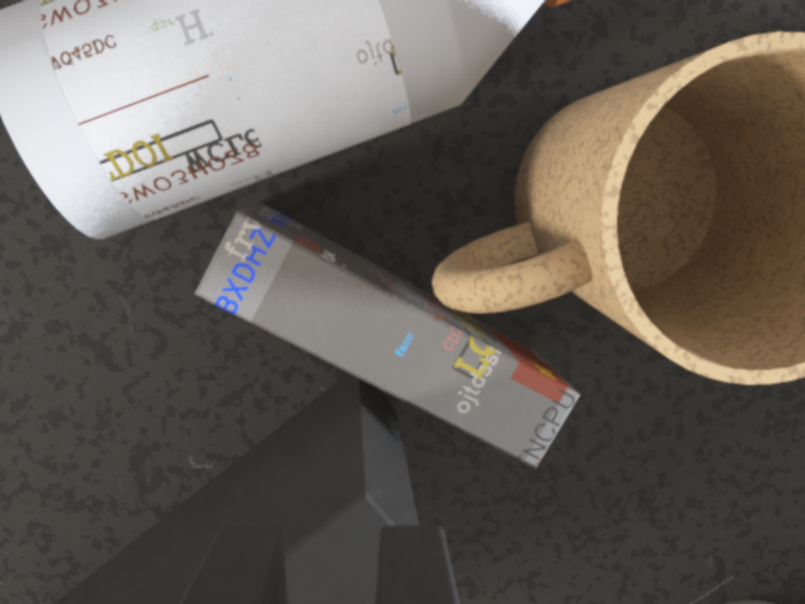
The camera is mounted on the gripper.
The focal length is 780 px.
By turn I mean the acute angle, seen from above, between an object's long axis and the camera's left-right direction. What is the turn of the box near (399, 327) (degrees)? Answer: 29°
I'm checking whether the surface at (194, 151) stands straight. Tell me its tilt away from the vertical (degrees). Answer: 51°
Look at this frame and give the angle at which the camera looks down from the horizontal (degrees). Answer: 79°
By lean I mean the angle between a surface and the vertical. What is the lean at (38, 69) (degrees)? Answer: 75°
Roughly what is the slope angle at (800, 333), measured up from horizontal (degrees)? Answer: 88°
